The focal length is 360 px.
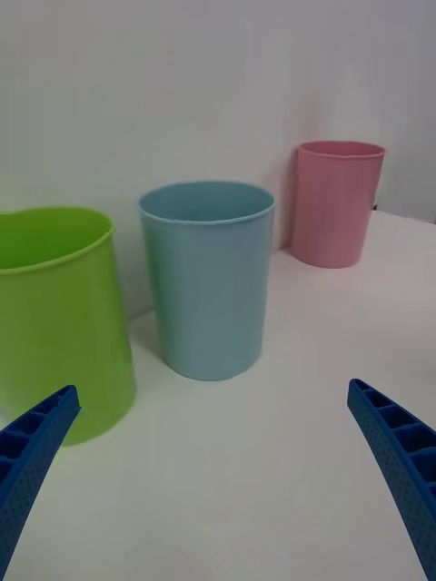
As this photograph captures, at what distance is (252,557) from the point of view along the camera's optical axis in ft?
0.977

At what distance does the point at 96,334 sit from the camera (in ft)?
1.146

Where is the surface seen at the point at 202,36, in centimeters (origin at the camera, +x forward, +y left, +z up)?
(49.5, 2.0, 35.8)

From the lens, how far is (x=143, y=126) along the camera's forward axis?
489 millimetres

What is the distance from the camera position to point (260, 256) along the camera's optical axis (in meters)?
0.409

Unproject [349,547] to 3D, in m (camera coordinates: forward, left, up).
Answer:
(0.301, -0.113, -0.218)

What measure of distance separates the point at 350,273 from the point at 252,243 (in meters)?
0.401

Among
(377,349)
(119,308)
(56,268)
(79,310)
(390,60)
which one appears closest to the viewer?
(56,268)

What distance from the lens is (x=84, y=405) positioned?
1.230 ft

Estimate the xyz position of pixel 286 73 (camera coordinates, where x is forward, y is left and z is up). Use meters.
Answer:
(0.619, -0.122, 0.384)

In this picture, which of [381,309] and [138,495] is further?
[381,309]

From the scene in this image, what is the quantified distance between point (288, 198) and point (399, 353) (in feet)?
1.299

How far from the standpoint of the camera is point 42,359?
1.069ft

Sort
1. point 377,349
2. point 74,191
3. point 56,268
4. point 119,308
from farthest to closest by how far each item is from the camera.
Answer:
1. point 377,349
2. point 74,191
3. point 119,308
4. point 56,268

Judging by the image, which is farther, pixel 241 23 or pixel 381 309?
pixel 381 309

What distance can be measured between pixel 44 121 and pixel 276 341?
1.380 ft

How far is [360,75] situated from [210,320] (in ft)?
2.220

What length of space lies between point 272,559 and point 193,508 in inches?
3.19

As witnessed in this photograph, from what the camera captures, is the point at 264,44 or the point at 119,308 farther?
the point at 264,44

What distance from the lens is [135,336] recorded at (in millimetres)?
563

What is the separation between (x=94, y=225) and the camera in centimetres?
40.2

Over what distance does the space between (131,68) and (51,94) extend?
4.32 inches

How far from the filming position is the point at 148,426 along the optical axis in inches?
16.45
